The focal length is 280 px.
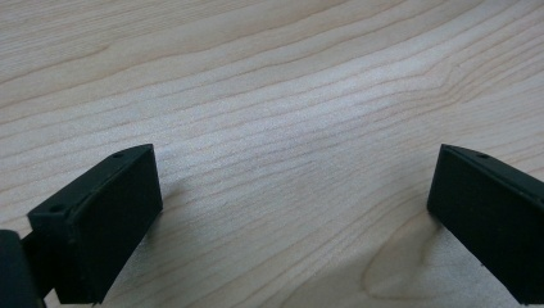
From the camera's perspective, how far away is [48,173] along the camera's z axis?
4.31 inches

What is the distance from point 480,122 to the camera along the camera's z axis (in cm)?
12.4

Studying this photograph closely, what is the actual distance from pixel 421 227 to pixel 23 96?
0.178 m

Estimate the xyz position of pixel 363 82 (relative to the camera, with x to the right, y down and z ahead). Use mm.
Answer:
(44, -34, 132)

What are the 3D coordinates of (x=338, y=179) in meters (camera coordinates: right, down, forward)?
(0.026, 0.010, 0.111)

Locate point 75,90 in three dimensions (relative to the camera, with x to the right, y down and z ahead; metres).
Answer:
(-0.091, -0.030, 0.128)

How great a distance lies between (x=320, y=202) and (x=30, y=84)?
0.142m

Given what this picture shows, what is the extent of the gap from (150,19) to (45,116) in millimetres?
71

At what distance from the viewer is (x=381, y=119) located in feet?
0.405

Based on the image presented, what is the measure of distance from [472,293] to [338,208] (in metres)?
0.052

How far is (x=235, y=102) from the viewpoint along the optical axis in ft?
0.414

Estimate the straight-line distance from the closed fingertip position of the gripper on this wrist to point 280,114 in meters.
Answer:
0.024

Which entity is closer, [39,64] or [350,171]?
[350,171]

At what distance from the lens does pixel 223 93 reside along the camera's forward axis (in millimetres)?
128

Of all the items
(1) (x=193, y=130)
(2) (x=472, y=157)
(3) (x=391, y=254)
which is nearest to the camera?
(2) (x=472, y=157)

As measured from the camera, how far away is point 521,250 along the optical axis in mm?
63

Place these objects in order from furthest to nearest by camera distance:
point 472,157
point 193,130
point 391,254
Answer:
point 193,130 → point 391,254 → point 472,157

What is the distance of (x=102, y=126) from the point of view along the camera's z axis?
4.70 inches

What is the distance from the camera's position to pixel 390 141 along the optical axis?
119 millimetres

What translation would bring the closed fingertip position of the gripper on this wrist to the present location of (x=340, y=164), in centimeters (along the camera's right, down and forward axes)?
(1.8, 0.2, 0.2)

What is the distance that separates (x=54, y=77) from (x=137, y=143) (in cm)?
5.8

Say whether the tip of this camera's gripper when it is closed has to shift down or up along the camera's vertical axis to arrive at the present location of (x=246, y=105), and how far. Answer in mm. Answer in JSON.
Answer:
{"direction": "up", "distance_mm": 24}

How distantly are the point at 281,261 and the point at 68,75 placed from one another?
130 millimetres

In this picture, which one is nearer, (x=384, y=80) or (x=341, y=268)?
(x=341, y=268)

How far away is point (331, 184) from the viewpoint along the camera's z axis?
0.360 ft

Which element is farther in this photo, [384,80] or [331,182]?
[384,80]

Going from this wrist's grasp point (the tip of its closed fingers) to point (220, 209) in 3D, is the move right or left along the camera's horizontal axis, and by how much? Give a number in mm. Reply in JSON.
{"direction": "left", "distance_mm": 29}
